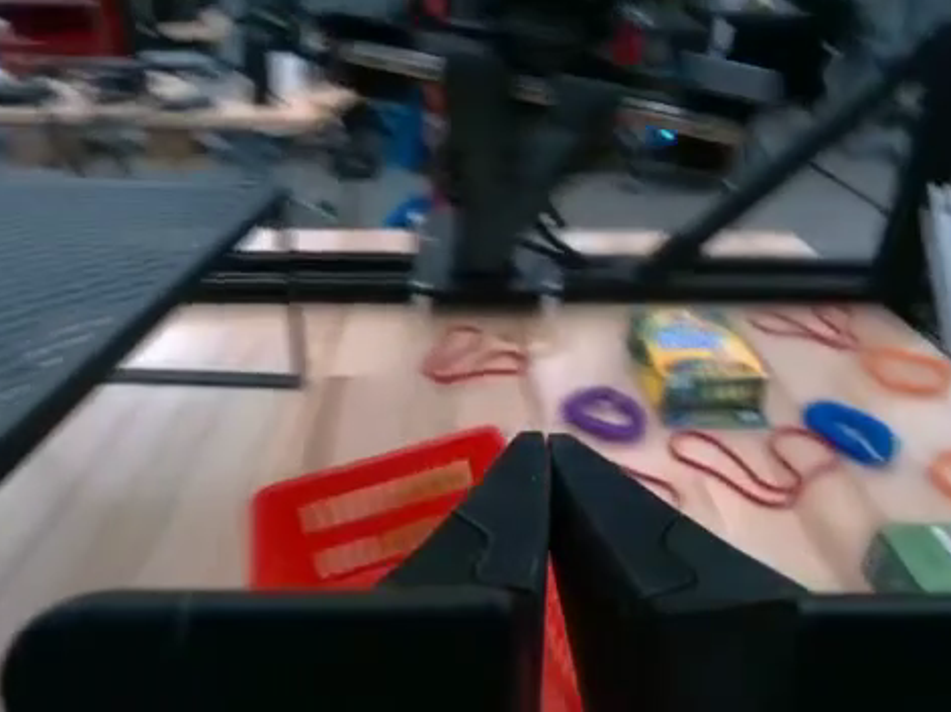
The horizontal direction the red basket located at (347, 518) must move in the image to reach the box located at (701, 375) is right.
the box located at (701, 375) is the destination; in depth from the camera, the red basket located at (347, 518) goes farther
Vertical direction in the photo, the red basket located at (347, 518) to the box located at (701, 375): up.
